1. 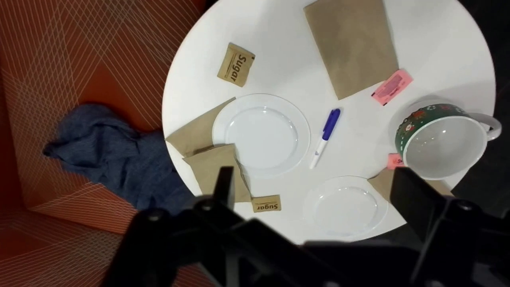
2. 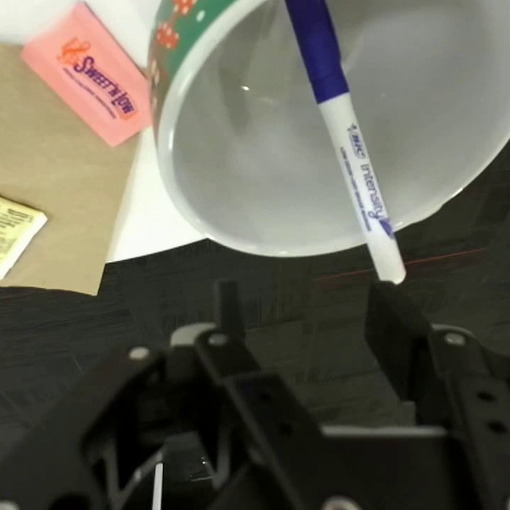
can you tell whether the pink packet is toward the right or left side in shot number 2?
Left
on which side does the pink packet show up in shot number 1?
Right
